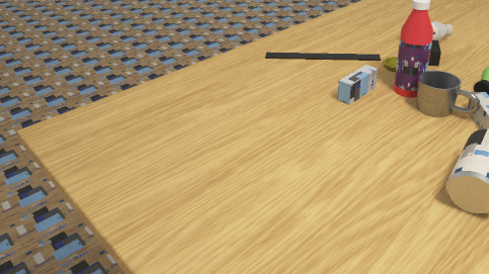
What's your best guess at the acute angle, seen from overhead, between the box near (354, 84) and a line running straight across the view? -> ~43°
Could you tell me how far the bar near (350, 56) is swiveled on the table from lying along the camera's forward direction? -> ~79°
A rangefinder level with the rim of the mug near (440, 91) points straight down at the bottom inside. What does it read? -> ~52 millimeters
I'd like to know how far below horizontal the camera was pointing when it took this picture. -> ~35°
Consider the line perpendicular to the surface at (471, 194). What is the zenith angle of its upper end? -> ~90°
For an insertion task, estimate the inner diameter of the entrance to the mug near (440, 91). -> ~68 millimeters
